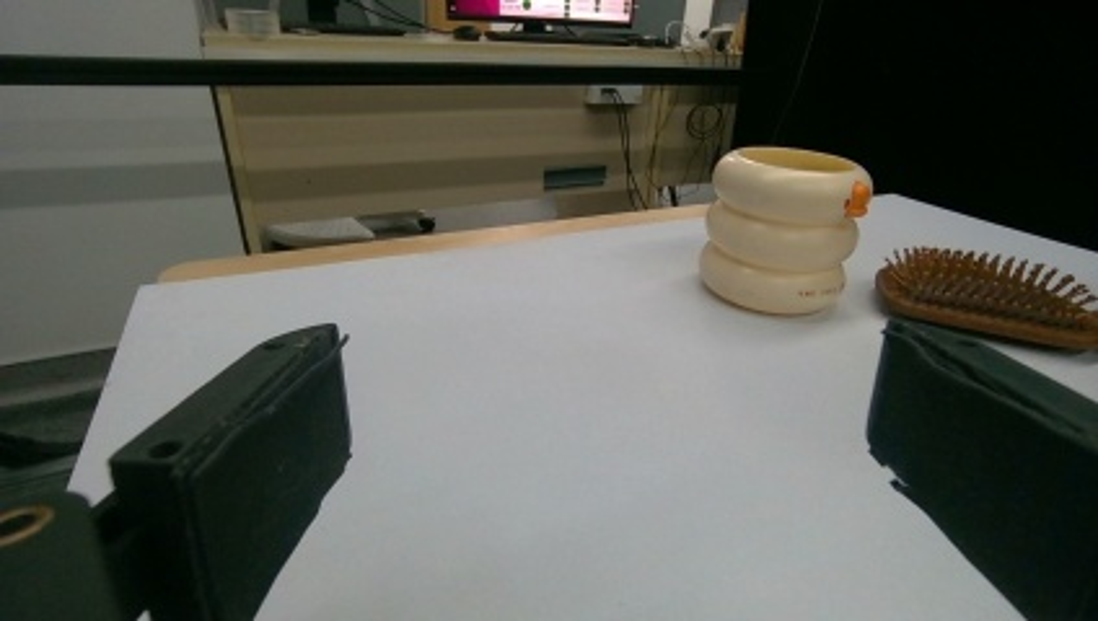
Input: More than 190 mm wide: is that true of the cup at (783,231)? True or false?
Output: false
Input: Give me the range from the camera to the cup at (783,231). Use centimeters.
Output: 35.9 cm, roughly.
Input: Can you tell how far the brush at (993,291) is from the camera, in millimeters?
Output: I'd estimate 371 mm.
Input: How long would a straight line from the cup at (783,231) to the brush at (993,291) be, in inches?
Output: 5.9 in
